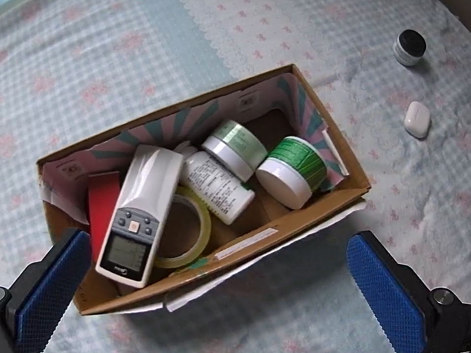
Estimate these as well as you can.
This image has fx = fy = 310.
* **the long white plastic remote control depth:** 12.5 inches
* **the white cylindrical bottle measured width:** 1.7 inches
* **the open cardboard box range from camera:** 10.6 inches
* **length (the white cylindrical bottle):** 3.6 inches
* **lens-to-white cylindrical bottle distance:** 13.5 inches
